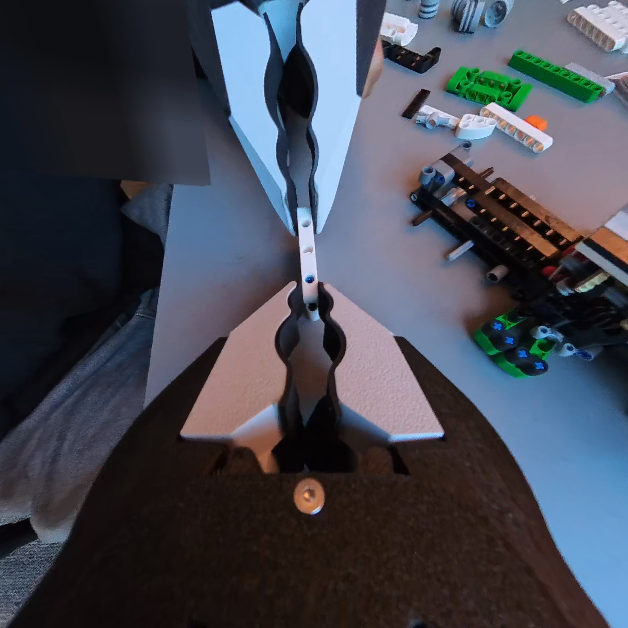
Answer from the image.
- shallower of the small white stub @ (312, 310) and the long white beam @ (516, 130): The small white stub
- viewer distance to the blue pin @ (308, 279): 13.7 centimeters
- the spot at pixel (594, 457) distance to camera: 12.3 centimeters
